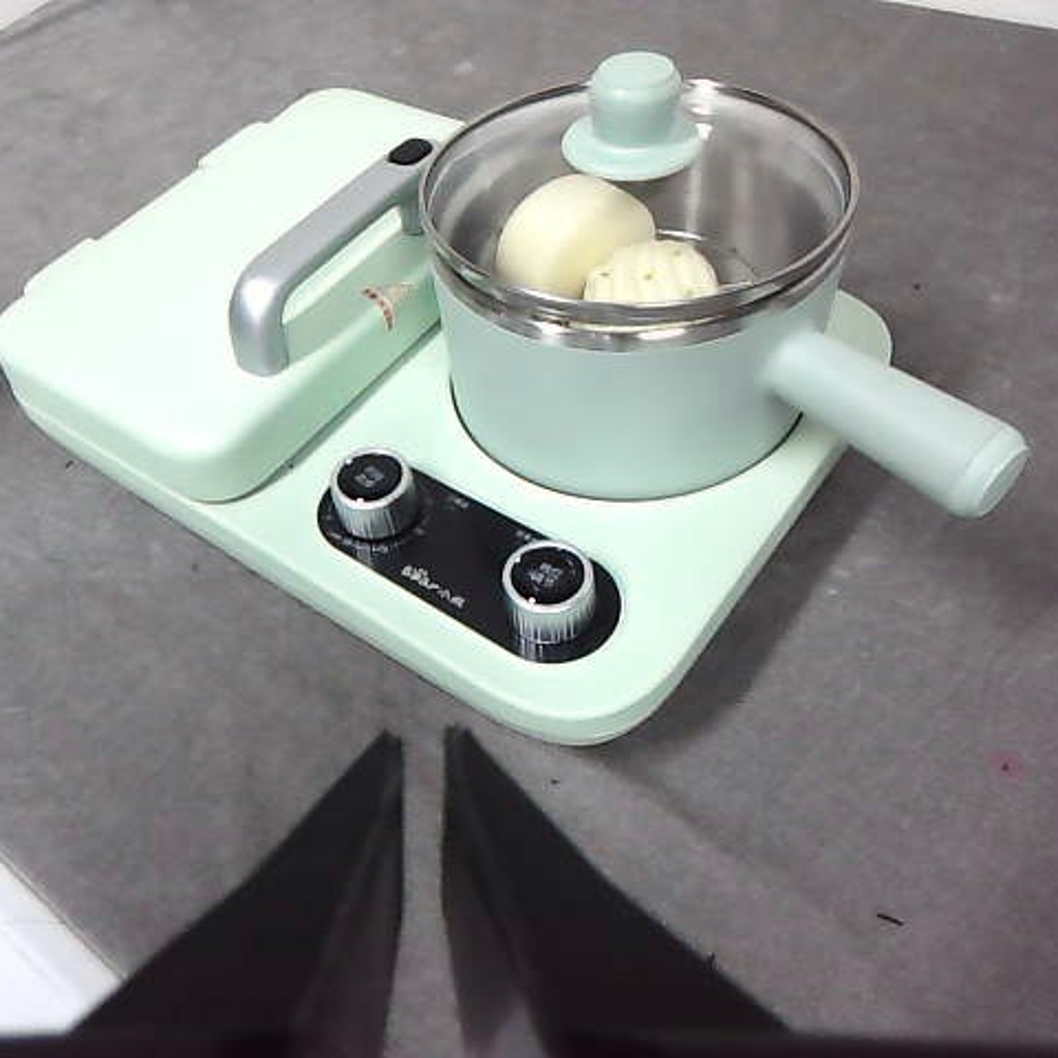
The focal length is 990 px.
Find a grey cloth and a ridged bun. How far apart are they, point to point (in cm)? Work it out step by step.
Grey cloth: at (95, 664), depth: about 44.3 cm
Ridged bun: at (655, 274), depth: about 37.0 cm
Gap in the image plane: about 27.9 cm
Depth gap = 44.3 - 37.0 = 7.3 cm
Straight-line distance = sqrt(gap in the image plane^2 + depth gap^2) = sqrt(27.9^2 + 7.3^2) = 28.8 cm
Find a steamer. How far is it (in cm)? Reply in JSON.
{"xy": [633, 375], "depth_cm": 33.9}
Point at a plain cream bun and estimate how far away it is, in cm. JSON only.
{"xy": [571, 228], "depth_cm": 39.0}
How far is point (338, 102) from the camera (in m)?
0.55
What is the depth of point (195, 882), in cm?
37.5
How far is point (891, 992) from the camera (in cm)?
32.3
